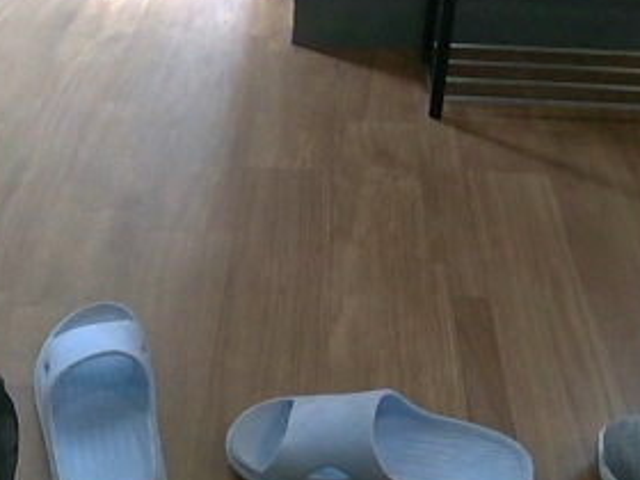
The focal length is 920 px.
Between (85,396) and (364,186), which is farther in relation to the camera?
(364,186)

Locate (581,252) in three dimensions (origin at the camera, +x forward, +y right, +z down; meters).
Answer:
(0.974, 0.277, 0.013)

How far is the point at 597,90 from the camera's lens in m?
1.33

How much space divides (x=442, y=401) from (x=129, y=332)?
0.28 metres

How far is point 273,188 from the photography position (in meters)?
1.07

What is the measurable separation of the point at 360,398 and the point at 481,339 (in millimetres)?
180

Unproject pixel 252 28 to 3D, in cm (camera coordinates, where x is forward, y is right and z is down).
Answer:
(151.1, -11.3, -35.2)

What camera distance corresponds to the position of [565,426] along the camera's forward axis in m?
0.76

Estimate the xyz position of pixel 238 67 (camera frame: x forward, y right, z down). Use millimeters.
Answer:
(1369, -123, -260)

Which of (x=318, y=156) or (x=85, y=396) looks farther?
(x=318, y=156)

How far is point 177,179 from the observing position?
3.549 feet

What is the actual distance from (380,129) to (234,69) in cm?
27.9

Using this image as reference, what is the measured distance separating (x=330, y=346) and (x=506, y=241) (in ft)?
0.86

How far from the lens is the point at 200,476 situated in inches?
27.95

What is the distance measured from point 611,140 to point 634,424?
21.88 inches

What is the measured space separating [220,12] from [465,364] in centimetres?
95.6

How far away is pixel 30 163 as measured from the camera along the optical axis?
110.3 cm

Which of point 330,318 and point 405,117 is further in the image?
point 405,117

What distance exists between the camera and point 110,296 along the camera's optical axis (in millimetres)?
882

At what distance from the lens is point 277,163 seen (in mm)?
1123

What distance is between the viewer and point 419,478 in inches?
27.45
